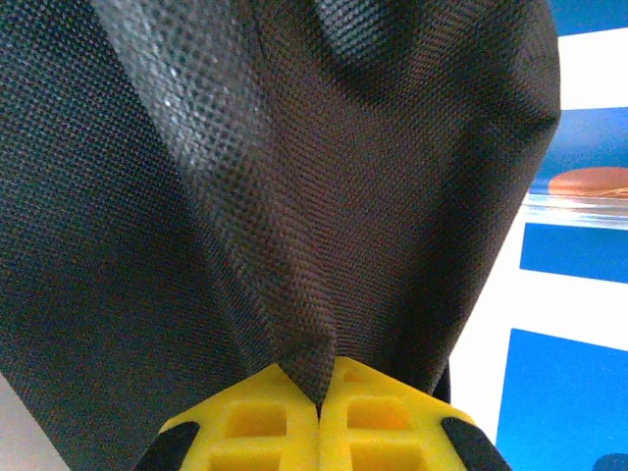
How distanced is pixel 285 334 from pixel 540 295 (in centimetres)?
74.4

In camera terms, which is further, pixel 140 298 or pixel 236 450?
pixel 140 298

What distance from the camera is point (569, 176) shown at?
0.630 metres

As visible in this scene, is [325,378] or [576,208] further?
[576,208]

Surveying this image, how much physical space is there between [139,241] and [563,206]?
794 millimetres

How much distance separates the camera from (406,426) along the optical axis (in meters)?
0.066

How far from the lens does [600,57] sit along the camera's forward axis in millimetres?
414

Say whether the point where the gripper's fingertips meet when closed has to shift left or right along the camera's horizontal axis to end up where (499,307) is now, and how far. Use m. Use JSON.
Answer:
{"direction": "right", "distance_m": 0.340}

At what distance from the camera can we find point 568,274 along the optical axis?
67.9 centimetres

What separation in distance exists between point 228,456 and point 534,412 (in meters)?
0.732

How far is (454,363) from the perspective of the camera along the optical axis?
2.312 feet

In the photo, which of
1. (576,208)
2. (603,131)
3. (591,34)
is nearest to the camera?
(591,34)

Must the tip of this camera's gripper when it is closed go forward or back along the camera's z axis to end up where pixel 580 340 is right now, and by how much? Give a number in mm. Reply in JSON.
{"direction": "forward", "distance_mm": 544}

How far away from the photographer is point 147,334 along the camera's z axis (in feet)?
0.331

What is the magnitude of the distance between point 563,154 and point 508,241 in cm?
20.9

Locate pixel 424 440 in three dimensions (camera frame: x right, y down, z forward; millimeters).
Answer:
(17, 31, 58)

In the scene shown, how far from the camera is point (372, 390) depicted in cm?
7.3

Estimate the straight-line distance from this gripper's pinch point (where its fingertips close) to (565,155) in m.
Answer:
0.642

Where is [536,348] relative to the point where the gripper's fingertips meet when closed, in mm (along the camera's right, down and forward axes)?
(381, 162, 567)

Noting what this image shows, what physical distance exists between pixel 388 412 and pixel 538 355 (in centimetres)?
71.3

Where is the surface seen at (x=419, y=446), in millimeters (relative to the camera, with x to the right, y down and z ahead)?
(16, 32, 57)

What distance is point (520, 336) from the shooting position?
2.222 ft

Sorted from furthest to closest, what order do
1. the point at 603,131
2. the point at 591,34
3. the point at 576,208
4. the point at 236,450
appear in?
the point at 576,208 > the point at 603,131 > the point at 591,34 > the point at 236,450

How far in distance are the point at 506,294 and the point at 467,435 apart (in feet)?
2.413

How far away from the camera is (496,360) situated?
679 millimetres

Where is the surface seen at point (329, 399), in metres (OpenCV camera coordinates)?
(0.003, 0.030, 0.070)

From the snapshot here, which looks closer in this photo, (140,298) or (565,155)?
(140,298)
